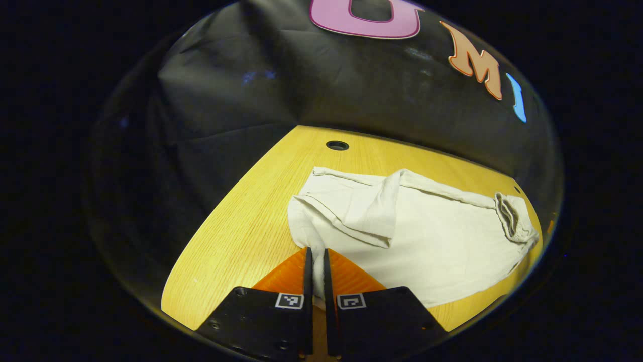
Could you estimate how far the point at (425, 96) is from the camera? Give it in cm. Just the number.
30.1
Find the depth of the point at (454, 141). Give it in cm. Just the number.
37.4
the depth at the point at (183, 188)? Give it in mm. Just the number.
344
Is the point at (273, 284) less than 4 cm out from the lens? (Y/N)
N.
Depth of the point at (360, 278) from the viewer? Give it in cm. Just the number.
8.7
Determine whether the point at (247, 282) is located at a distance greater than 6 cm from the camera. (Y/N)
Y.
